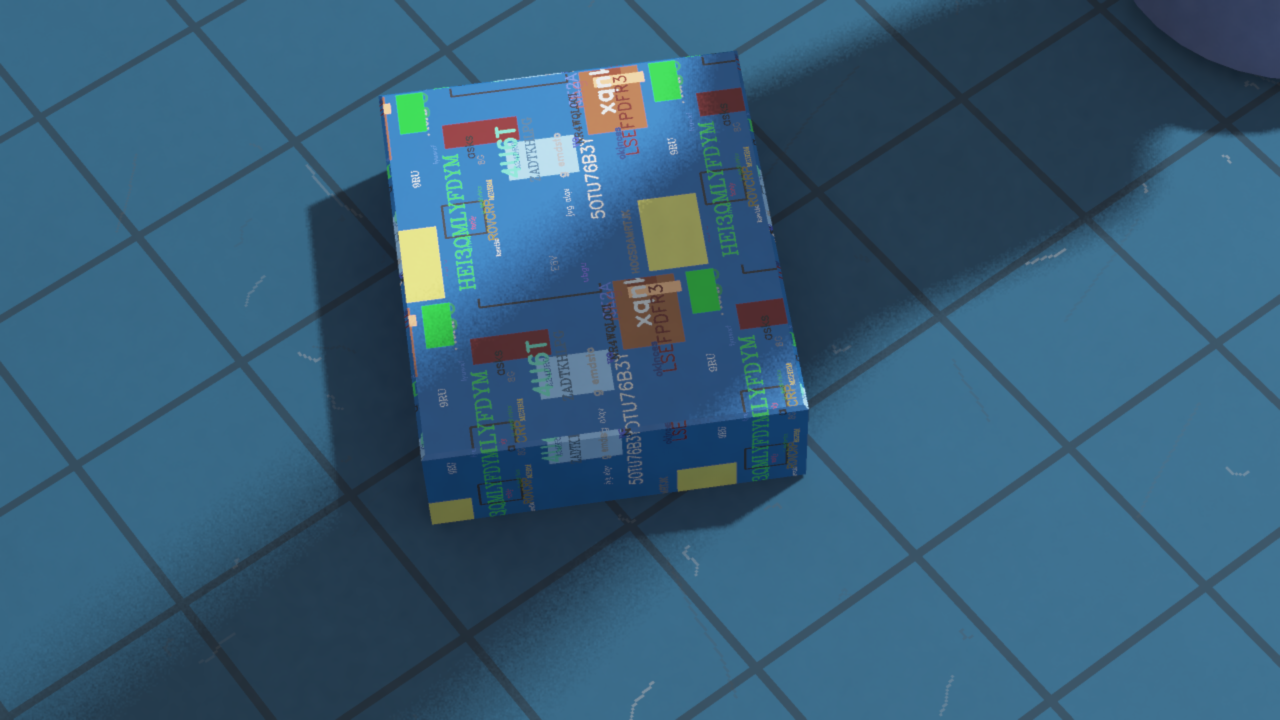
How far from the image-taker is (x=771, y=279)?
23.72 inches

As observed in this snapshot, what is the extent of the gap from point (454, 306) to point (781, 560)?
3.20 inches

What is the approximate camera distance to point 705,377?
0.59 m

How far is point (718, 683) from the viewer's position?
0.58 m

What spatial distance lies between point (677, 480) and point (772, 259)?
0.05 metres

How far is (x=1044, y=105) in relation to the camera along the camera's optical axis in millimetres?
656

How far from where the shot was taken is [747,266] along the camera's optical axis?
0.60 m

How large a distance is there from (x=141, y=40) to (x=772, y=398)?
177 mm

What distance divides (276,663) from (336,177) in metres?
0.12

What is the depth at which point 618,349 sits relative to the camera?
595 millimetres

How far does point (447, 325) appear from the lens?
1.964 ft

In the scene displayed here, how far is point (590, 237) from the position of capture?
1.998 ft

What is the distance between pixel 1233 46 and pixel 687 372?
0.484ft

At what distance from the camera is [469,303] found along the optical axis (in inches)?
23.68

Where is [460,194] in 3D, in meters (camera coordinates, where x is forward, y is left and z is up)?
(0.615, 0.036, 0.033)

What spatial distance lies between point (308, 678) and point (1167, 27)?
23.3 cm

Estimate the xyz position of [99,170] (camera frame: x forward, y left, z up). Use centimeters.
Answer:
(65.4, 11.6, 4.1)

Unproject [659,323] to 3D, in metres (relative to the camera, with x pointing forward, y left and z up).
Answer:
(0.598, -0.004, 0.007)
